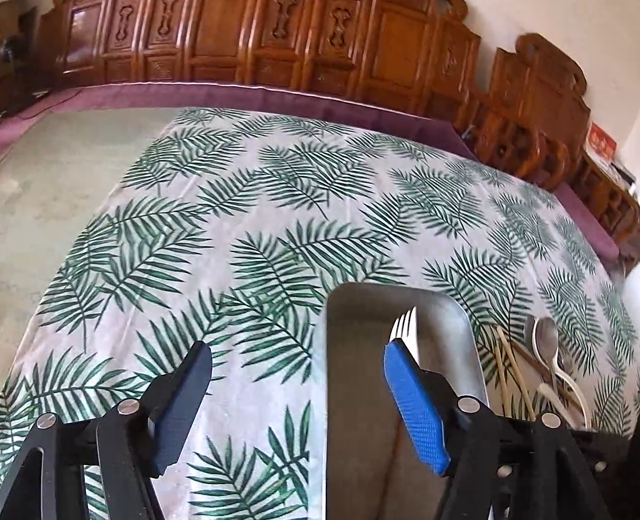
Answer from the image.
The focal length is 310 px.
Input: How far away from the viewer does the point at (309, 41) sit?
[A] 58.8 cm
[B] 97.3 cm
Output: [B]
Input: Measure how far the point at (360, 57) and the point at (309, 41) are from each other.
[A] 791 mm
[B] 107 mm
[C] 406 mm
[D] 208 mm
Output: [D]
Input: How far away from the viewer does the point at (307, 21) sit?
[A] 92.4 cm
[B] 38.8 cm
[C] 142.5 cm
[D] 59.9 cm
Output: [A]
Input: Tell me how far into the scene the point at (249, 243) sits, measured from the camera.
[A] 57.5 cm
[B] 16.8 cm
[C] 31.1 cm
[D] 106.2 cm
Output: [C]
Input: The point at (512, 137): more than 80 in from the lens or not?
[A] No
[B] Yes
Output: [A]
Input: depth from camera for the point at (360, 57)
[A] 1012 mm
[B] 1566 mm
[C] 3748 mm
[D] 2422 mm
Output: [A]
